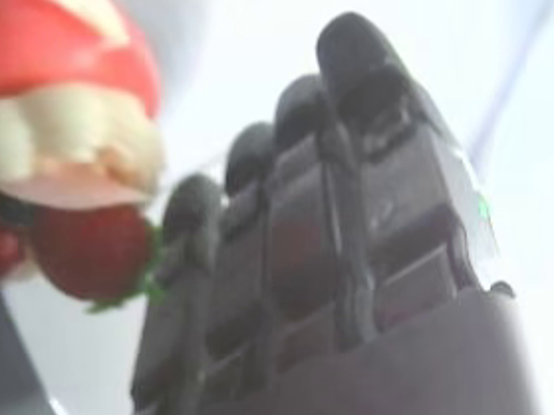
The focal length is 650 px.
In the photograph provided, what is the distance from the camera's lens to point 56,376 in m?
0.23

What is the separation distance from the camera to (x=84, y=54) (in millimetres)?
117

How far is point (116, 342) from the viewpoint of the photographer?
0.756 ft

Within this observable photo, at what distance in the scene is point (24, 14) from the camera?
112 millimetres

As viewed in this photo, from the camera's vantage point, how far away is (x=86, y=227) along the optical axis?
12.0 centimetres

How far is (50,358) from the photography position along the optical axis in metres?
0.23

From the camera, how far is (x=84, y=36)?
0.12 meters
